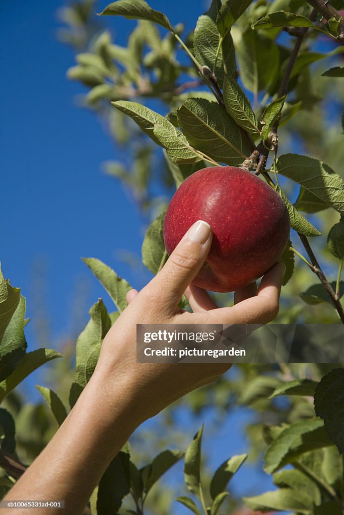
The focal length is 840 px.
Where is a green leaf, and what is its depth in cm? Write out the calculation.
Pixel: (88, 349)
Opposite edges: (71, 407), (102, 301)
Span in pixels = √((102 - 71)² + (407 - 301)²) = 110 px
Real span ≈ 7.8 cm
Depth = focal length · real span / span in pixels = 840 · 7.8 / 110 = 59.6 cm
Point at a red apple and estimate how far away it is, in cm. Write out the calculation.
Pixel: (231, 225)
Opposite edges: (195, 172), (263, 274)
Span in pixels = √((263 - 195)² + (274 - 172)²) = 123 px
Real span ≈ 7.5 cm
Depth = focal length · real span / span in pixels = 840 · 7.5 / 123 = 51.2 cm
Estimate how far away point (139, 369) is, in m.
0.459
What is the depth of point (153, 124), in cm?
55.1
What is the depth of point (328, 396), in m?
0.532
